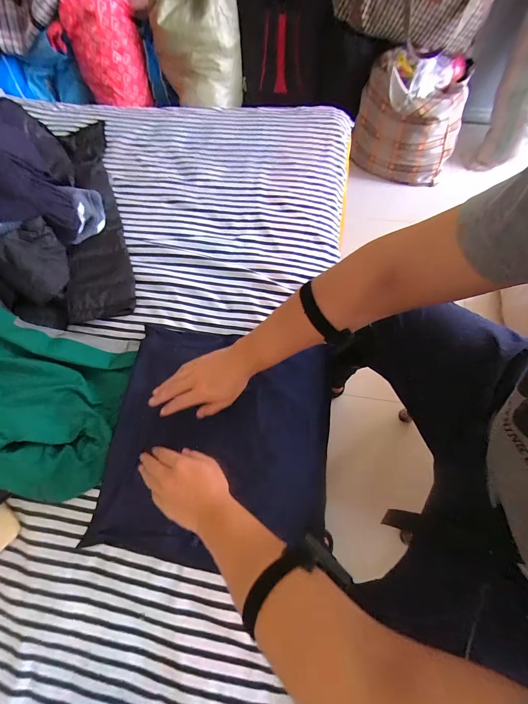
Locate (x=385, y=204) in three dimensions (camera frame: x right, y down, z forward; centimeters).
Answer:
(56.0, -67.9, 137.4)

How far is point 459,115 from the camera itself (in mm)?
1150

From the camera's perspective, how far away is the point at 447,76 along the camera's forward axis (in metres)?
1.122

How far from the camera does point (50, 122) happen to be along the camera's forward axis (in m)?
0.831

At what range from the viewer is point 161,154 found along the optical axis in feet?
2.580

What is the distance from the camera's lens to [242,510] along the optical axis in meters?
0.382

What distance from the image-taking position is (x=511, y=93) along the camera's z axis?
1171 mm

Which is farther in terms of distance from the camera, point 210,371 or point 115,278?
point 115,278

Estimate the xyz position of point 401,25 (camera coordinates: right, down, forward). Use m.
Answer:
(0.485, -1.146, 1.047)

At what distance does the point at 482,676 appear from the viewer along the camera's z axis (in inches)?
7.74

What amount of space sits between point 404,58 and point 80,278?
1.383 m

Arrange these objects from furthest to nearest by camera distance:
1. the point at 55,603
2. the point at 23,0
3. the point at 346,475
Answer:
the point at 23,0, the point at 346,475, the point at 55,603

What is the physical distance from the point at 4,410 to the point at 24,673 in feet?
1.237

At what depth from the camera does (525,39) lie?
110.8 centimetres

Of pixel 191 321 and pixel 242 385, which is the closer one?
pixel 242 385

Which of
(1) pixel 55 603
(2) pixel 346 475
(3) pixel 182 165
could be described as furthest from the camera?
(2) pixel 346 475

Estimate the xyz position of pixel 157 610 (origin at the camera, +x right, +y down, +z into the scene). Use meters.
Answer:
(-0.158, 0.382, 0.440)

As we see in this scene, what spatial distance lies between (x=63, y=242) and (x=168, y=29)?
1094 mm

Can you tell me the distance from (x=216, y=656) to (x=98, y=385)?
1.478ft

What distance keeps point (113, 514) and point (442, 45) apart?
173.8 cm

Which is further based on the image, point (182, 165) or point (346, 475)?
point (346, 475)

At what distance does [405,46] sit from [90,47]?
1.213 meters

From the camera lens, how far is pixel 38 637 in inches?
17.27
